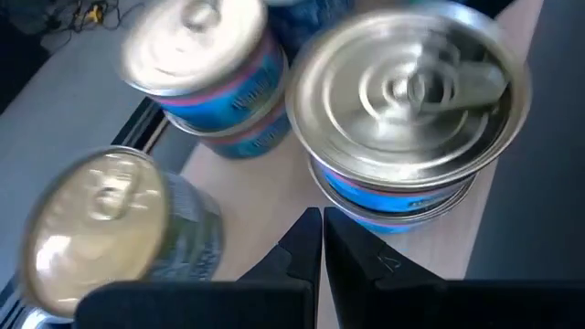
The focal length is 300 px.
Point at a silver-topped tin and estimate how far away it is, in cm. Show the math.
Position in the image: (395, 122)
Edges: (287, 114), (528, 84)
Size in pixels = √((528 - 287)² + (114 - 84)²) = 243 px
True size ≈ 8.8 cm
Depth = focal length × true size / size in pixels = 300 × 8.8 / 243 = 10.9 cm
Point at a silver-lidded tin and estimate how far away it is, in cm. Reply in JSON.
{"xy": [124, 224], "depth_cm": 14.3}
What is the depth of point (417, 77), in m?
0.114
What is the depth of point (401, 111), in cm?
11.0
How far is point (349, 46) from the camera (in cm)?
12.5
